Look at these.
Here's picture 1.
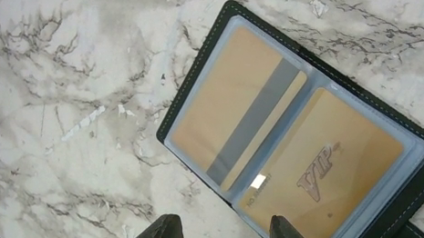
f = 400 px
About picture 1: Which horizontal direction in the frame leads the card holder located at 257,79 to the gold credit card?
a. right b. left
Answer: a.
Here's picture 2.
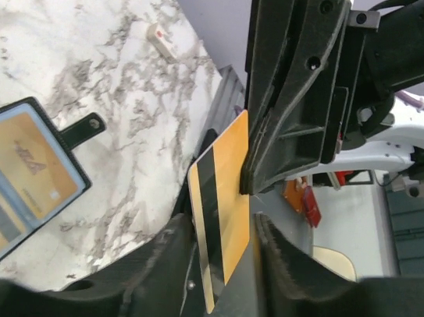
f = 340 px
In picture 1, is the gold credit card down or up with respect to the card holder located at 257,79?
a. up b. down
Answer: b.
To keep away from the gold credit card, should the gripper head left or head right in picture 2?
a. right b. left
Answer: a.
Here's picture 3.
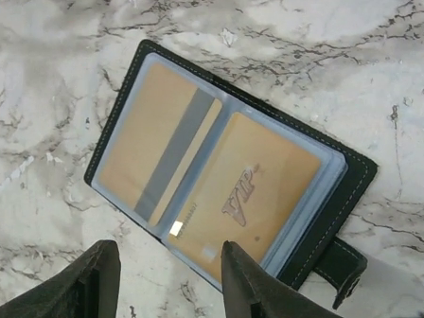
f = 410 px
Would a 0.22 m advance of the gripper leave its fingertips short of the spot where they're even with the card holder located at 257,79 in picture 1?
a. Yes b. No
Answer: b.
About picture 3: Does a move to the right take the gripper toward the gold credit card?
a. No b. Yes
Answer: b.
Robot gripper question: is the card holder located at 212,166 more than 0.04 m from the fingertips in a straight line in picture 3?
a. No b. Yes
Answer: b.
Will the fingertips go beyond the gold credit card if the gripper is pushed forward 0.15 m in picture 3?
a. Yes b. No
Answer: a.
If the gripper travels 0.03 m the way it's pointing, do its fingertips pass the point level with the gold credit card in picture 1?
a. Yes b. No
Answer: b.
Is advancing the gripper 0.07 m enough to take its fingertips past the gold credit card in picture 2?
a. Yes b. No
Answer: b.
